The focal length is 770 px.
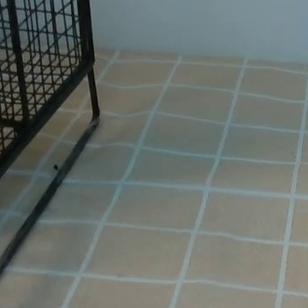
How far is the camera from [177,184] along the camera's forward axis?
1.465 feet

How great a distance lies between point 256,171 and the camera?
45.6cm

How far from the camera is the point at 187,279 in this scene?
37.7 cm

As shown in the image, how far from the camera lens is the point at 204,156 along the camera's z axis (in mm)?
471

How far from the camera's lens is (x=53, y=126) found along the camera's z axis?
50.3 centimetres

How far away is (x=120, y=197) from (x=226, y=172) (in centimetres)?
6.4

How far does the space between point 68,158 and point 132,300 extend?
0.13 meters

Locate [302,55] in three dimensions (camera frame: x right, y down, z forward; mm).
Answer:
(110, -75, 578)

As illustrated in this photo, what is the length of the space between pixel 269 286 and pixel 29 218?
0.438ft

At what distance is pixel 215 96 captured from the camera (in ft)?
1.75

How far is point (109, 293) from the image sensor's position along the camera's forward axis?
0.37 meters

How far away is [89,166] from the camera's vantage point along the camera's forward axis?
1.527 ft

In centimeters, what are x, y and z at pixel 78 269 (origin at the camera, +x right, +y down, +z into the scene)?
(-3.6, 5.7, 38.8)

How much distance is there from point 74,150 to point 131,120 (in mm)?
48

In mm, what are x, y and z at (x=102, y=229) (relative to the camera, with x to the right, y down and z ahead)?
(-27, 40, 414)

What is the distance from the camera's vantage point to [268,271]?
0.38 m
